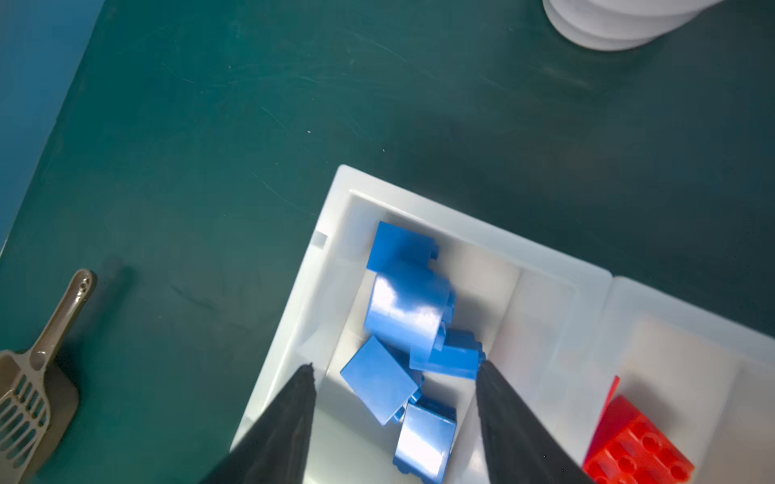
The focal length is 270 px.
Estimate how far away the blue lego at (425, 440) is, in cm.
15.8
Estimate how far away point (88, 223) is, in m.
0.260
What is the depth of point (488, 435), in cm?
8.2
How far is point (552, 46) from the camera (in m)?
0.187
